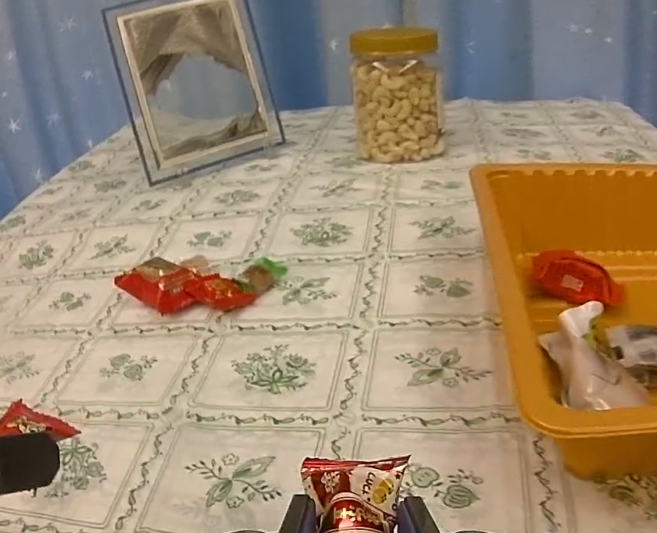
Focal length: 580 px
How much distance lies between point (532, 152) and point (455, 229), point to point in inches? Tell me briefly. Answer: Around 8.1 inches, point to point.
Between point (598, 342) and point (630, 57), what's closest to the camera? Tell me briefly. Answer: Pretty sure it's point (598, 342).
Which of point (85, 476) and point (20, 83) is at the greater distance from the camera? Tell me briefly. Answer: The more distant is point (20, 83).
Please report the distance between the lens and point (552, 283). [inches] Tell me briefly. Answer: Approximately 14.2 inches.
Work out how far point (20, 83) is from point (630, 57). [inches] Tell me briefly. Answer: Close to 40.8 inches.
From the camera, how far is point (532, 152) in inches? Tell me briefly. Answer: Looks like 23.7 inches.
